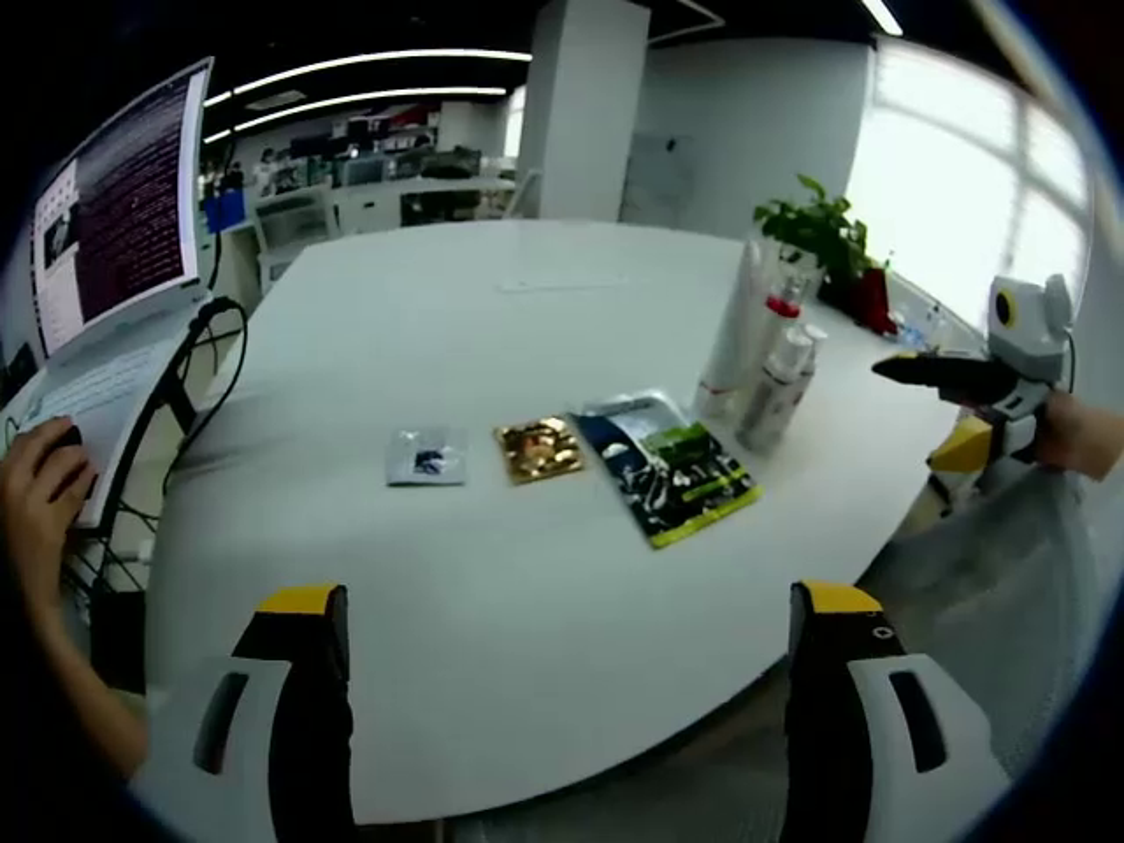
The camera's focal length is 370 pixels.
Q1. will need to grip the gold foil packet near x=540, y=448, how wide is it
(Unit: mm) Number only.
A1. 63

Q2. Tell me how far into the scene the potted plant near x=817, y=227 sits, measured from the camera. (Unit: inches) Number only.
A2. 29.6

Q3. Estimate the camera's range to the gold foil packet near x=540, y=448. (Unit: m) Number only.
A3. 0.310

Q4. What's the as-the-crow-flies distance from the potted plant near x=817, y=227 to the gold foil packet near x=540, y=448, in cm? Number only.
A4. 99.7

